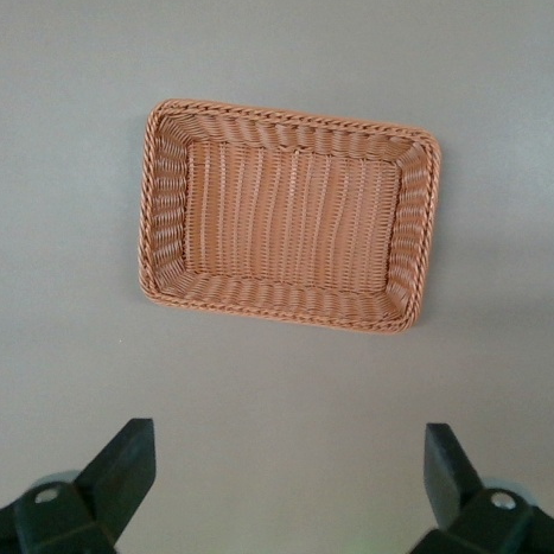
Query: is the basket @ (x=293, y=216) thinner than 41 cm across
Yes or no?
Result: yes
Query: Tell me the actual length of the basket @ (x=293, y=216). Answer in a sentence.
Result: The estimated length of the basket @ (x=293, y=216) is 34.4 cm.
